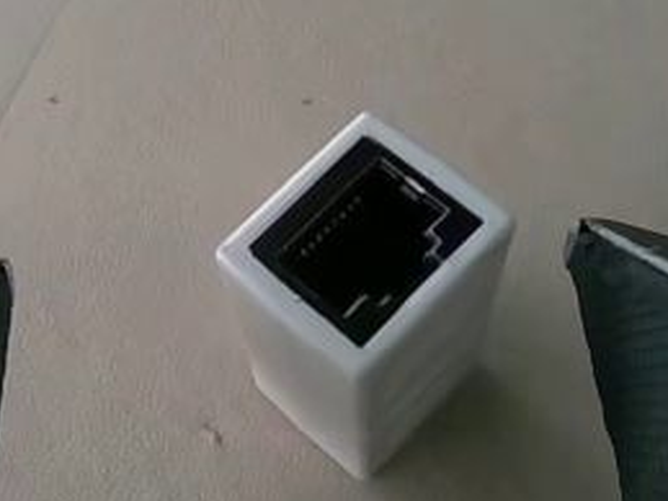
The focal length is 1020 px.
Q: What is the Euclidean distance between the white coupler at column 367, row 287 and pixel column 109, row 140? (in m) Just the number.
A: 0.060
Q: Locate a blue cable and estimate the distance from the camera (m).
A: not found
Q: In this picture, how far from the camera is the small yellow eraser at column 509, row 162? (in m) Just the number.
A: not visible
